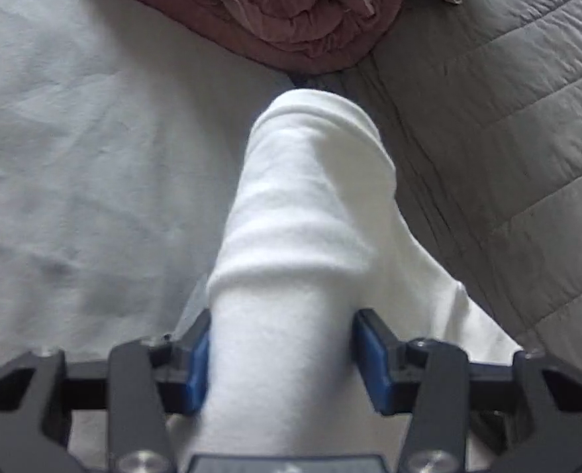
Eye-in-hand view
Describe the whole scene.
A white cloth item, folded into a long bulky shape, lies between the two blue-padded fingers of a black gripper. Beneath it is grey fabric, smooth on the left and with quilted stitching on the right. A bunched-up dusty pink fabric sits at the top of the view.

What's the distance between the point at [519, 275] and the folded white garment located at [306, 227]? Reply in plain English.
Somewhere around 54.6 cm.

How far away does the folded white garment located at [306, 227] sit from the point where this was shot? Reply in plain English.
Somewhere near 15.2 cm.

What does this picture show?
A robot gripper is positioned around a folded white piece of fabric lying on a grey surface, with a bundle of pinkish fabric behind it.

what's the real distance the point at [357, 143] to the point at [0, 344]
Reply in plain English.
Roughly 20.7 cm.

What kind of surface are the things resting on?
Grey fabric, probably bedding

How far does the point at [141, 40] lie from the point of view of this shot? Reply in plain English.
52.6 cm.

